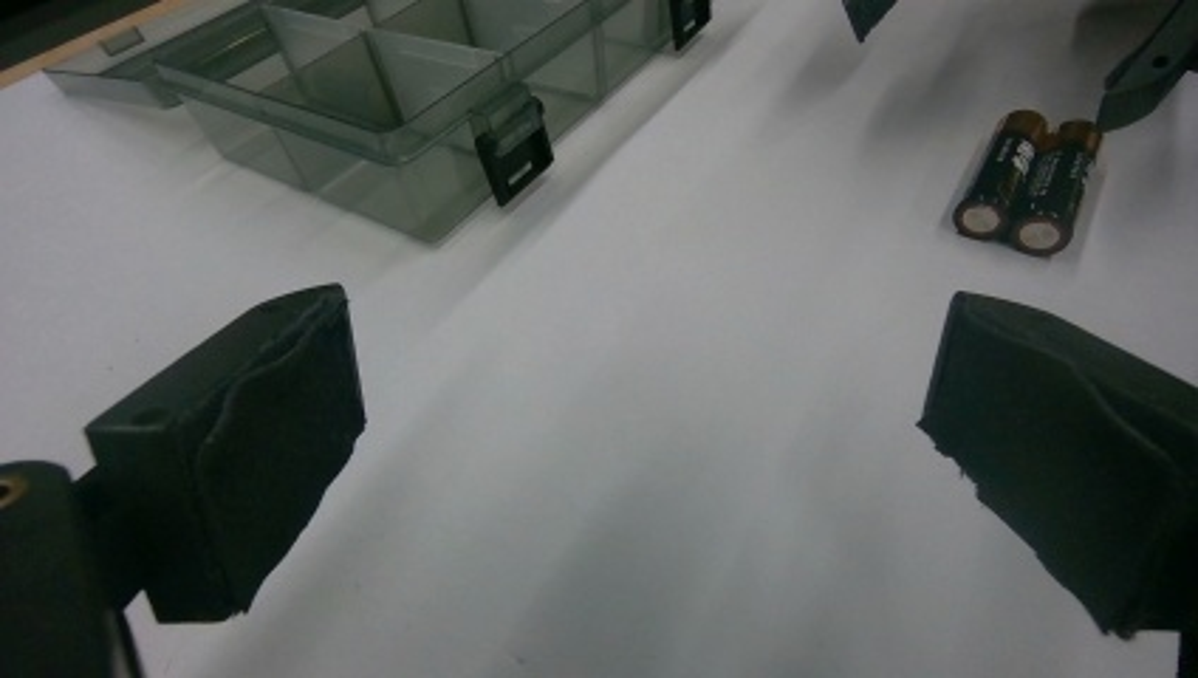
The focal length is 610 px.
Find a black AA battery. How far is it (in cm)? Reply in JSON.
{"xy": [995, 190], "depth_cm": 16.8}
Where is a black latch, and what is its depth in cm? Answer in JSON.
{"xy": [688, 26], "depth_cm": 25.7}
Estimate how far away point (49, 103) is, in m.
0.304
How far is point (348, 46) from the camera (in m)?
0.209
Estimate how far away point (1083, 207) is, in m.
0.177
